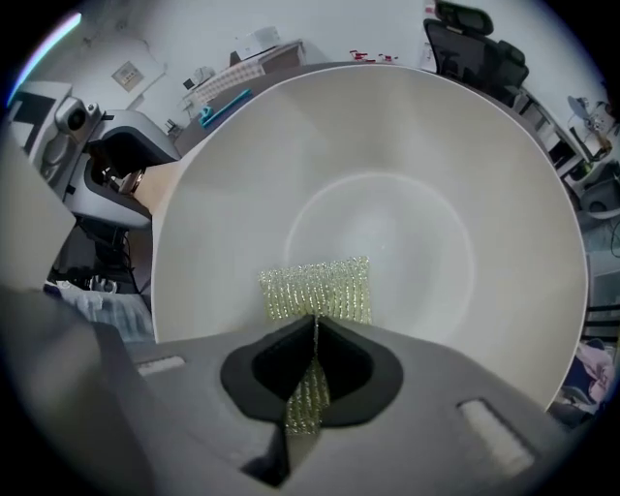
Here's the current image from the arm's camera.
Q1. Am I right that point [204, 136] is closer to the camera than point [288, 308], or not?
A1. no

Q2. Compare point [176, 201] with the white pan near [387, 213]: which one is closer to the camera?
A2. point [176, 201]

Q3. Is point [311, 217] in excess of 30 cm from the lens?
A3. no

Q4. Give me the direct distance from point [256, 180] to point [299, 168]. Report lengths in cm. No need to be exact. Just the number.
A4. 5

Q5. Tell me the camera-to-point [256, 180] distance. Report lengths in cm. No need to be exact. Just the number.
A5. 13

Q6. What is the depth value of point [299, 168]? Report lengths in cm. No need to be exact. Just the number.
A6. 15

